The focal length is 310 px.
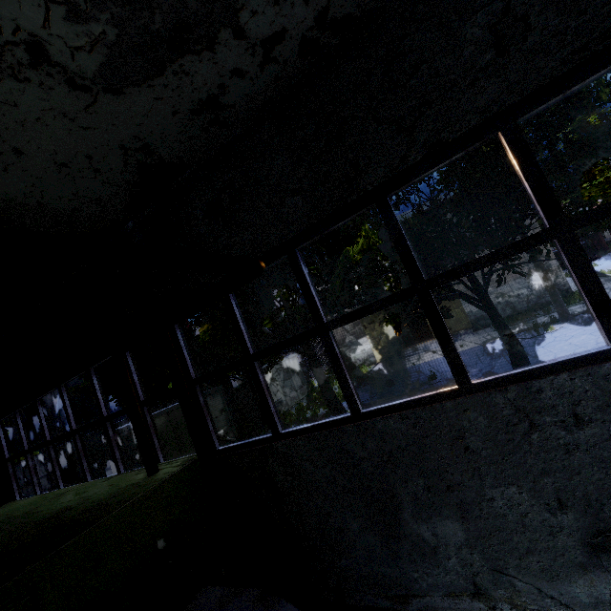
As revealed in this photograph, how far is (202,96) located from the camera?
364 cm

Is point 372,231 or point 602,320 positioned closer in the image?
point 602,320

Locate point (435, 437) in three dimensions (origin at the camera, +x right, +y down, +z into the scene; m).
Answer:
(1.44, 1.46, 3.37)

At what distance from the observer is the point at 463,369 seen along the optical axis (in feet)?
10.6

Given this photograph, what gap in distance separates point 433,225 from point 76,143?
31.5ft

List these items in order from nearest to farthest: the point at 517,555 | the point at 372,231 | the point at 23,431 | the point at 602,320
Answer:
the point at 602,320, the point at 517,555, the point at 372,231, the point at 23,431

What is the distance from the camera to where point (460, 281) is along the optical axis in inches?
362

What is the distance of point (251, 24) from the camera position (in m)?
3.08

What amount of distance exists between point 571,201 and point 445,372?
34.3 feet

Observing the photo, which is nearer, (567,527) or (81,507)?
(567,527)

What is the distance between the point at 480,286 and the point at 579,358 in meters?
6.16

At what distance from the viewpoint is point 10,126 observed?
10.3 ft

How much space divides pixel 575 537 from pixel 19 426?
11.4 meters

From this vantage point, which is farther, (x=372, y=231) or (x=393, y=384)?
(x=393, y=384)

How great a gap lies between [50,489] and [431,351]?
22227mm

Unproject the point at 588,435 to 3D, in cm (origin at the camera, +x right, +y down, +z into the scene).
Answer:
(258, 119, 278)

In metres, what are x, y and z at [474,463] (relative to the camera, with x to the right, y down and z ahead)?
(1.77, 1.66, 3.22)

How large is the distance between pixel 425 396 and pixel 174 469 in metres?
2.91

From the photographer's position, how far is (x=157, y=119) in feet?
12.1

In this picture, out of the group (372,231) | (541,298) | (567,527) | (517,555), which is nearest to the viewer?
(567,527)

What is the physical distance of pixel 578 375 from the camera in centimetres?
279

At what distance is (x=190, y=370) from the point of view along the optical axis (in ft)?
16.7

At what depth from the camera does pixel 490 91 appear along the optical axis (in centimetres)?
294
